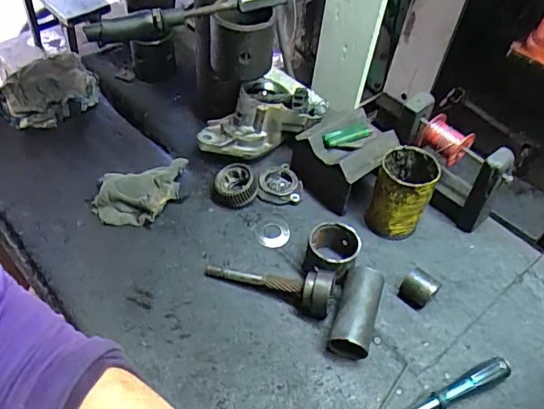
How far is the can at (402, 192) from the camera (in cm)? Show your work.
Edges: (420, 148), (382, 237)
Actual size ≈ 13.8 cm
Size in the image = √((420 − 382)² + (237 − 148)²) = 97 px
Focal length ≈ 480 px
Distance from the camera = focal length × actual size / size in the image = 480 × 13.8 / 97 = 68.3 cm
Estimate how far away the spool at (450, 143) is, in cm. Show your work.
Edges: (426, 122), (465, 153)
Actual size ≈ 6.9 cm
Size in the image = √((465 − 426)² + (153 − 122)²) = 50 px
Distance from the camera = focal length × actual size / size in the image = 480 × 6.9 / 50 = 66.2 cm
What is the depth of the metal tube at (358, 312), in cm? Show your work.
Edges: (369, 267), (344, 357)
Actual size ≈ 11.6 cm
Size in the image = √((369 − 344)² + (357 − 267)²) = 93 px
Distance from the camera = focal length × actual size / size in the image = 480 × 11.6 / 93 = 59.9 cm
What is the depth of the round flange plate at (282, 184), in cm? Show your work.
Edges: (258, 184), (301, 184)
Actual size ≈ 6.7 cm
Size in the image = 301 − 258 = 43 px
Distance from the camera = focal length × actual size / size in the image = 480 × 6.7 / 43 = 74.8 cm
